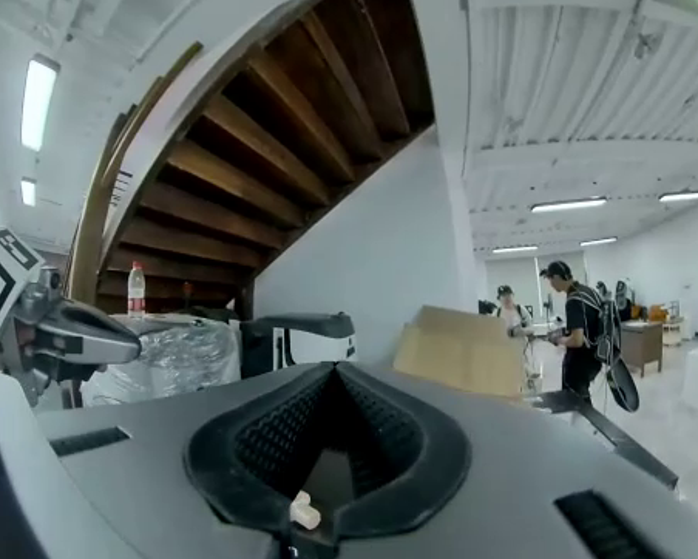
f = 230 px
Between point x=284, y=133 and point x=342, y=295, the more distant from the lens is point x=342, y=295.
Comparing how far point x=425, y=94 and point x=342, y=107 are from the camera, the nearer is point x=342, y=107.
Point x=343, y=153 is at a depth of 1.46m.
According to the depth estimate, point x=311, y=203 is 1.70m from the camera.
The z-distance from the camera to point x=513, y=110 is 1.34m.
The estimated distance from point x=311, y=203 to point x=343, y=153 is 0.45m.
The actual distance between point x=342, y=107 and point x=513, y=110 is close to 1.44m.
